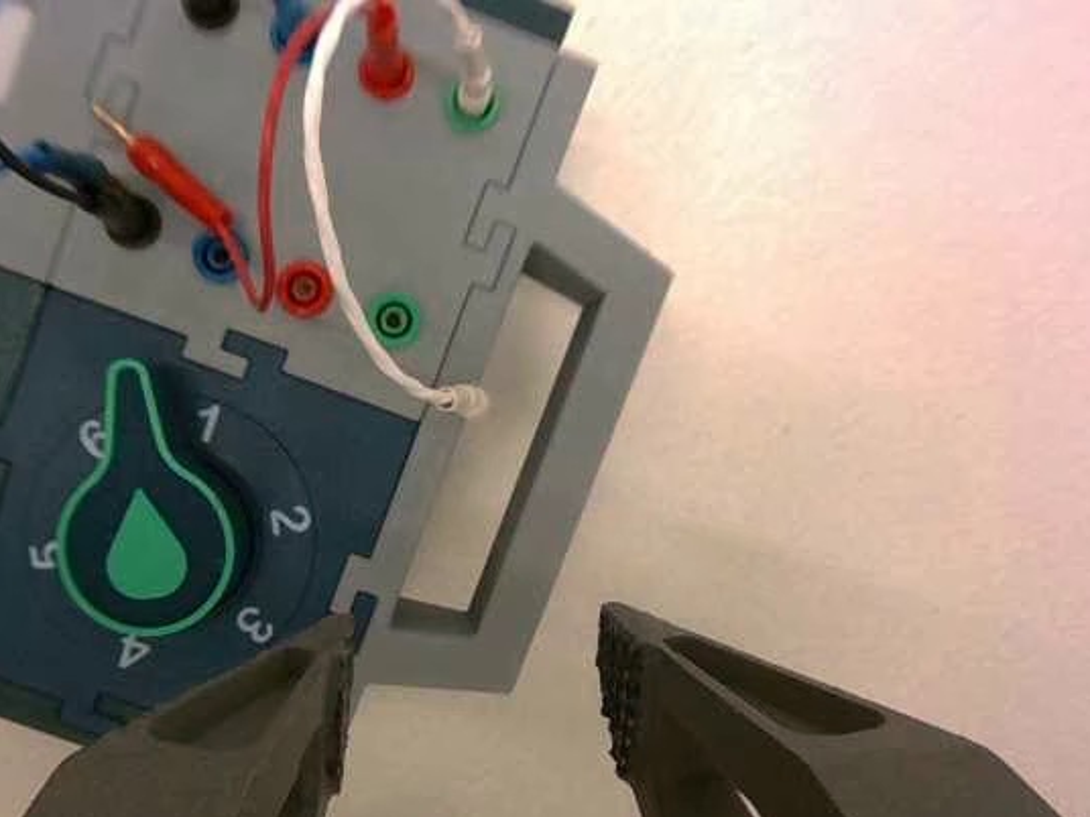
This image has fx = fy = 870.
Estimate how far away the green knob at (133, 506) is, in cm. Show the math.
Physical span ~ 3.7 cm
Endpoints: (57, 553), (195, 470)
Span in pixels = sqrt((195 - 57)**2 + (553 - 470)**2) = 161 px
Distance from the camera = focal length * physical span / span in pixels = 870 * 3.7 / 161 = 20.0 cm
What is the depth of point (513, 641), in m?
0.224
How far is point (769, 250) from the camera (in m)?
0.301
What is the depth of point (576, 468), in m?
0.220
